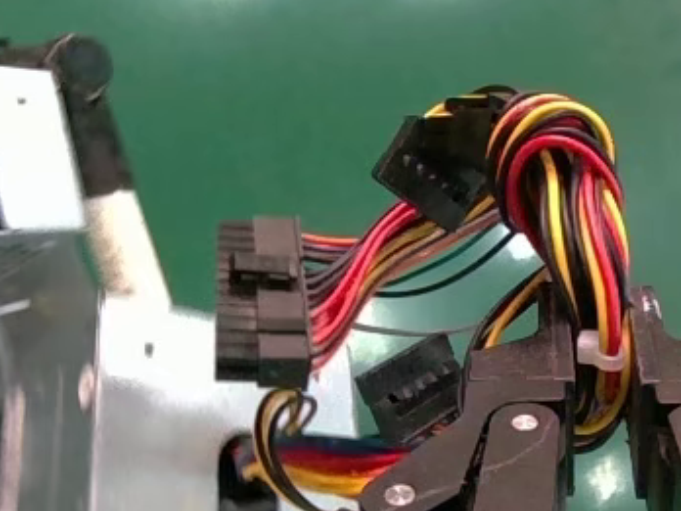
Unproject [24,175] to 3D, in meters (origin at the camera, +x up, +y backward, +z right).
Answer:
(0.029, -0.351, -0.112)

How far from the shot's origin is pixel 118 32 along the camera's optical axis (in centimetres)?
153.2

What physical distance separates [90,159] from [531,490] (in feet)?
1.306

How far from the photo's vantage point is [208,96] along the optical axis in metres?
1.634

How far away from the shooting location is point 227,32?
5.551ft

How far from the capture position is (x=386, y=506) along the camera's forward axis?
0.326 feet

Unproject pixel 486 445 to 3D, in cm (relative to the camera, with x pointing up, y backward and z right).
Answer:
(-2.4, -10.8, 1.9)

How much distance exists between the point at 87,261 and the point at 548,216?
1.277 ft

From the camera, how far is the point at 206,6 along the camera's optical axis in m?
1.664

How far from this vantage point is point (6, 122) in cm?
35.2

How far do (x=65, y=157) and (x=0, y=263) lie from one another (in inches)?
2.16

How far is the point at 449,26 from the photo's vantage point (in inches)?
85.61

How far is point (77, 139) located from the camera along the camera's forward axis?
1.502ft

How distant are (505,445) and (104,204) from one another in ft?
1.262
